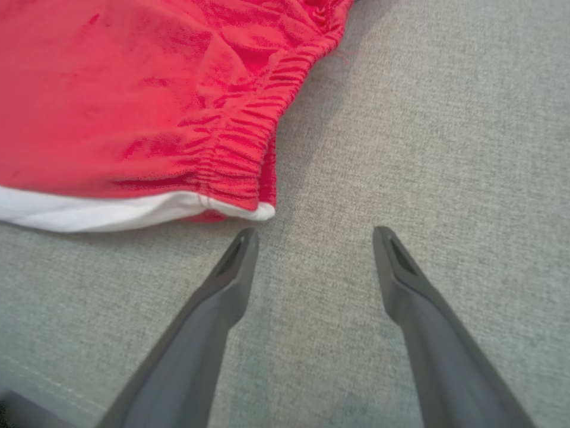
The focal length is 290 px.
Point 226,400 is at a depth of 102 mm.
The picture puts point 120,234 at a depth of 127 mm.
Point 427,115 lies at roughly 124 mm from the camera.
